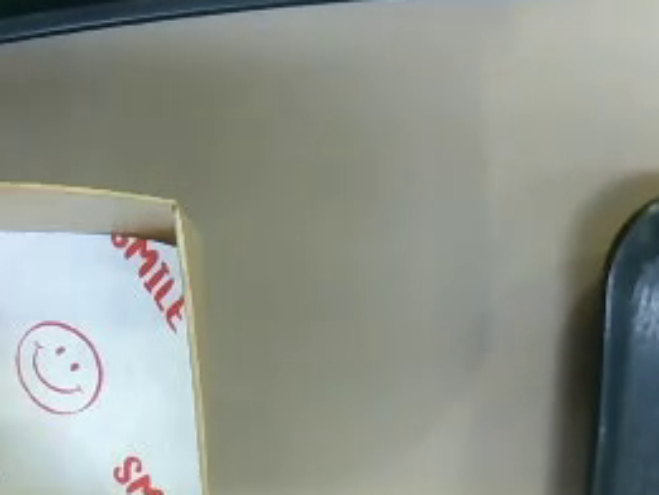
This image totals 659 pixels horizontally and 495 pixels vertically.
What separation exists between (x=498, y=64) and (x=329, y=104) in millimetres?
59

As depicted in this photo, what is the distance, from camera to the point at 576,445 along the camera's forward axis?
0.32 meters

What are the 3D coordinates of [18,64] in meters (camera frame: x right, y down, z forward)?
(-0.106, -0.066, 0.303)

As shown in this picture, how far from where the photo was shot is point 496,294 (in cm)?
31.3

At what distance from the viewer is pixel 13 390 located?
0.16m

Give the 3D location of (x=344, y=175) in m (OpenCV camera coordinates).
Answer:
(0.005, -0.024, 0.308)

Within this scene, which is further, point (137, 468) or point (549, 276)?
point (549, 276)

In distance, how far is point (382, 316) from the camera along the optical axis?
1.029 ft

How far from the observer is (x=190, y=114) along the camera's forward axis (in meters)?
0.31

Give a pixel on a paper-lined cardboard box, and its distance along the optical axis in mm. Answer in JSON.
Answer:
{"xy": [41, 390], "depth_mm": 164}

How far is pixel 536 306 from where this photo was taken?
31.3 cm

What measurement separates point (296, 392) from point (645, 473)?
0.13 m

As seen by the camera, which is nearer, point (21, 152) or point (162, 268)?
point (162, 268)

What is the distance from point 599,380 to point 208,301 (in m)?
0.14

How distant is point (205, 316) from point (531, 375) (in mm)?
116

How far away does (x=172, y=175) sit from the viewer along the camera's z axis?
1.011ft

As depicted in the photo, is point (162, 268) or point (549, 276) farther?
point (549, 276)

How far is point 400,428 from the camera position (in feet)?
1.04
